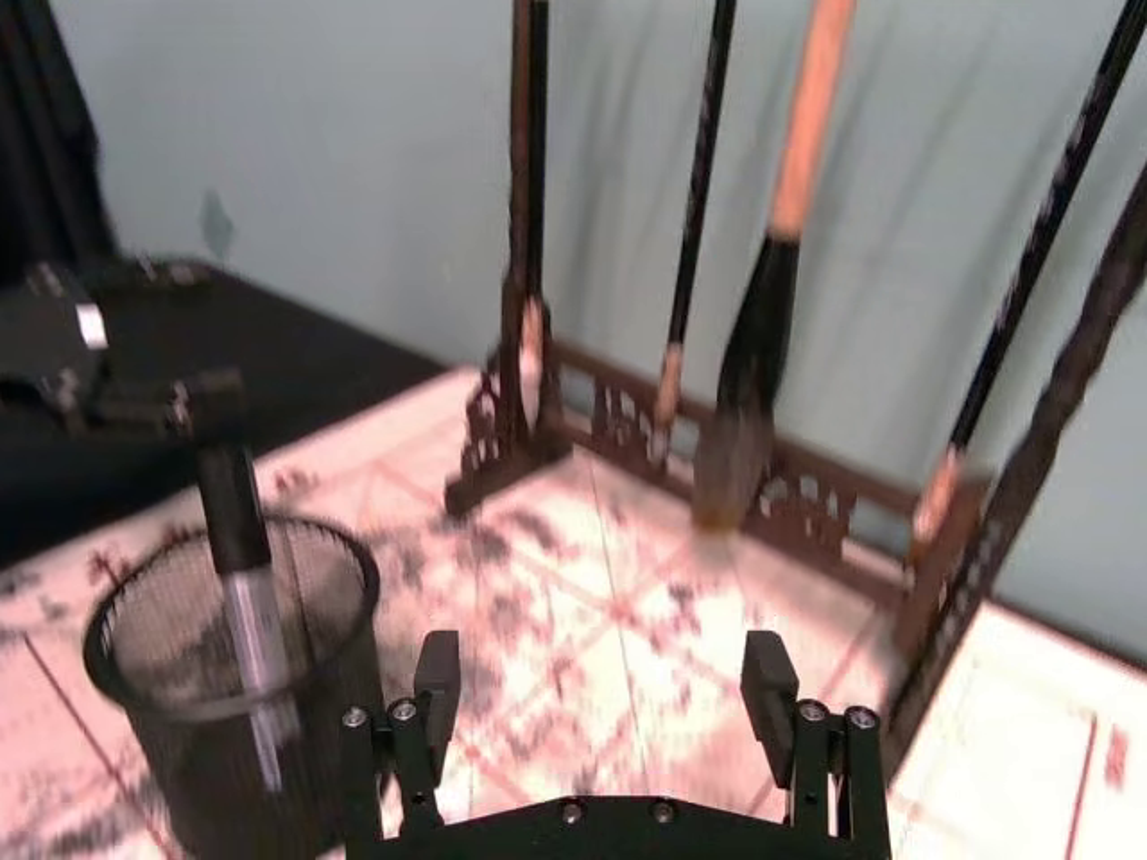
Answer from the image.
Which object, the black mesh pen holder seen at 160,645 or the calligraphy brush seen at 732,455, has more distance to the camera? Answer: the calligraphy brush
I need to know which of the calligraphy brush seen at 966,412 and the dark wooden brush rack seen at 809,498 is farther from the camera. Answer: the dark wooden brush rack
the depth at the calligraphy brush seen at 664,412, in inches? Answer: 13.0 in
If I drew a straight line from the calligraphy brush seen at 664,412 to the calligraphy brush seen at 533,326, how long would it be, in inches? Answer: 3.3 in
